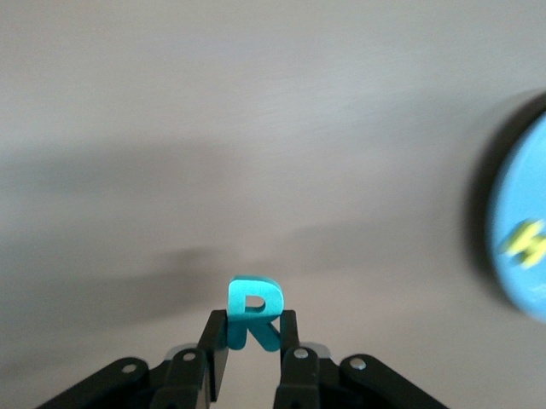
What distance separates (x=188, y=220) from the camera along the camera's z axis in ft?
0.731

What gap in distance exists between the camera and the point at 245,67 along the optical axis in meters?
0.209

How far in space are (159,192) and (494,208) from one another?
0.235 metres

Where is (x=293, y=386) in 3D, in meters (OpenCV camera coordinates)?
(0.005, 0.051, 0.092)

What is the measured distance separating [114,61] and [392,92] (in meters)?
0.181

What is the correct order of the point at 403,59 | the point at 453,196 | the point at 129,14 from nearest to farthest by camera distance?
the point at 129,14 < the point at 403,59 < the point at 453,196

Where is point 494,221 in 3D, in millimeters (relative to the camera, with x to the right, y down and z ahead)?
(160, 12, 239)

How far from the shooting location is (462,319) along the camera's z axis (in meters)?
0.280

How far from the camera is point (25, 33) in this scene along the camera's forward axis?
0.609ft

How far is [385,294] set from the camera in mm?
262

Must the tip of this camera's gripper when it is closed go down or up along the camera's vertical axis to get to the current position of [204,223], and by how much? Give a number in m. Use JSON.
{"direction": "up", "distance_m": 0.048}

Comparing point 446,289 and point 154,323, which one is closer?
point 154,323

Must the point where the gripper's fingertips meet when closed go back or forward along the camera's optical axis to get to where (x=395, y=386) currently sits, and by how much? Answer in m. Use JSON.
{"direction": "back", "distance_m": 0.067}

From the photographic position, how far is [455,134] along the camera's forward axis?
244 millimetres

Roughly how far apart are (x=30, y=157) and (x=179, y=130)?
3.56 inches

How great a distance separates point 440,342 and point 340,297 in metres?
0.106

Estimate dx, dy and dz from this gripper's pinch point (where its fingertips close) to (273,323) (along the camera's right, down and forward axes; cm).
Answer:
(1.0, 0.8, 2.5)

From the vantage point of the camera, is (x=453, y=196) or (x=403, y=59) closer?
(x=403, y=59)

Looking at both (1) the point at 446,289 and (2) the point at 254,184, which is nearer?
(2) the point at 254,184

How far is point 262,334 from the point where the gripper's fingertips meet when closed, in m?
0.016

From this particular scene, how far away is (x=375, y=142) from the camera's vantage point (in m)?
0.235

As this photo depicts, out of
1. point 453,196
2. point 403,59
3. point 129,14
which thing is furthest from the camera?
point 453,196

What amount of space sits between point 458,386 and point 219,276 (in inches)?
9.52

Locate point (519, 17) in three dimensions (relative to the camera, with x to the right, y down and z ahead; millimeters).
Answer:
(175, -134, 234)

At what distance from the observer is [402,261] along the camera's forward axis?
25.8 cm

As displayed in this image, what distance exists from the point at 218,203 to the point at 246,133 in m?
0.050

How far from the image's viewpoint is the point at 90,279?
220 millimetres
